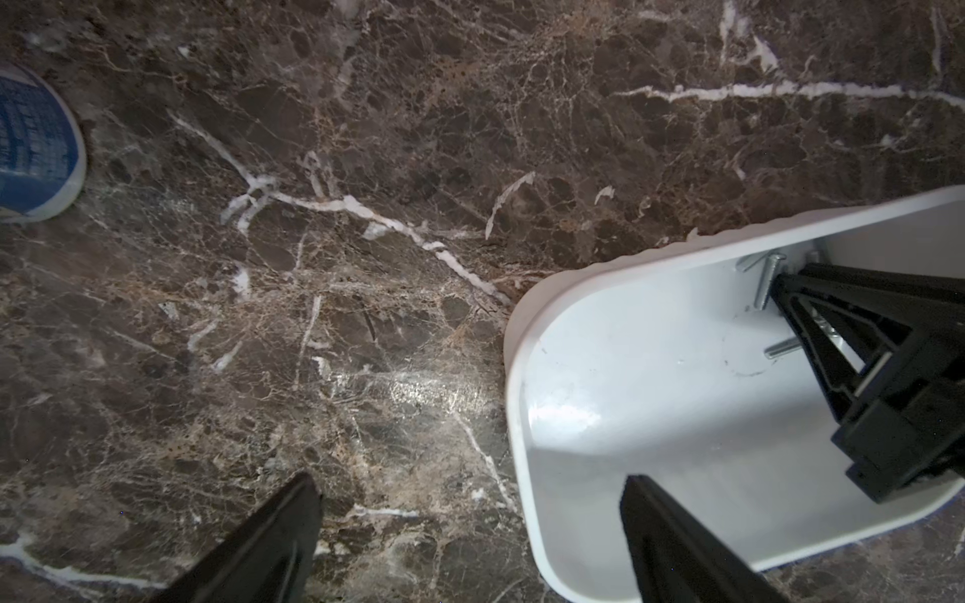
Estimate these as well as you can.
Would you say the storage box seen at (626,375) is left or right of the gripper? right
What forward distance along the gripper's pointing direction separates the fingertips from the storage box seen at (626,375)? about 0.108m
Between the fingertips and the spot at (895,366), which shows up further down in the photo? the fingertips
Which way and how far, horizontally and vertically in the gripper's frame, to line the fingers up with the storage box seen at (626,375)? right 0.098m, down 0.047m
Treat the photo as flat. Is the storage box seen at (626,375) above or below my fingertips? above
